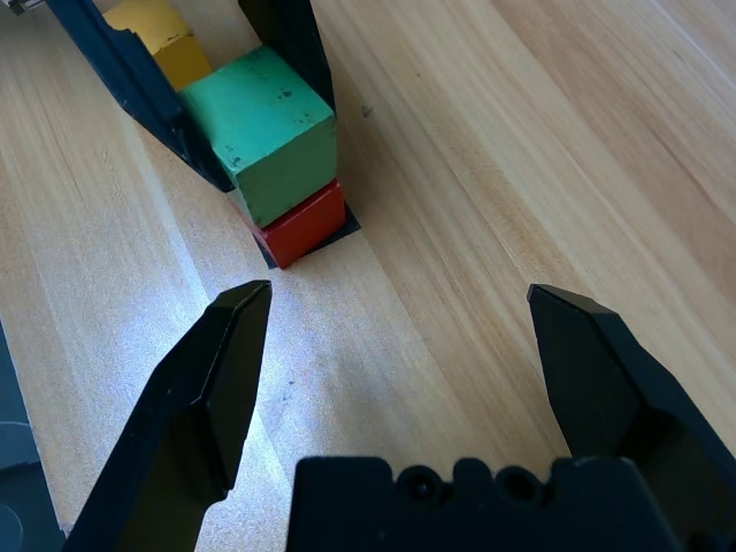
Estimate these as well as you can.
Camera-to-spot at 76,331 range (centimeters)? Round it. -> 21
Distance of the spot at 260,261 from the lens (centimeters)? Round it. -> 22
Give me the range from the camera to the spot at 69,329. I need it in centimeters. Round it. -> 21
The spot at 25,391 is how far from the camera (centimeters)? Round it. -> 20
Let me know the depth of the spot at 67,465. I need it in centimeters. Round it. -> 19
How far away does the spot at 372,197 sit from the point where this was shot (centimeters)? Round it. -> 23
